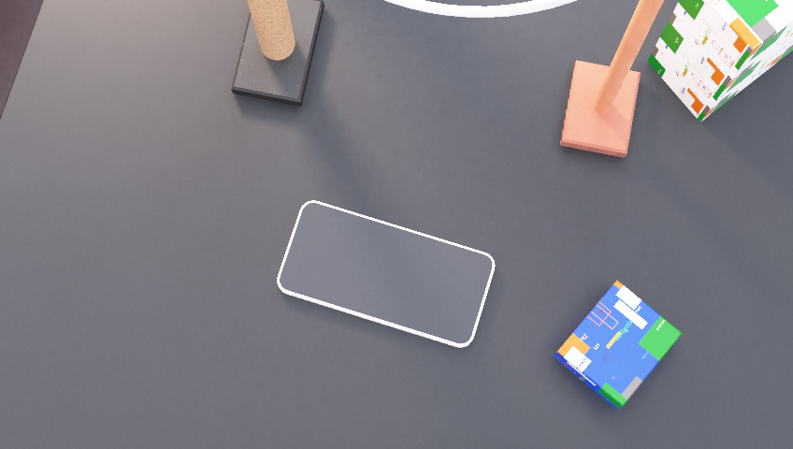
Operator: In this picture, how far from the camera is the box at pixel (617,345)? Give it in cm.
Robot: 101.1 centimetres
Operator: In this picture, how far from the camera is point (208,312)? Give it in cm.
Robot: 104.7 centimetres
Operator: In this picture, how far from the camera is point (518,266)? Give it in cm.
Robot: 105.5 centimetres
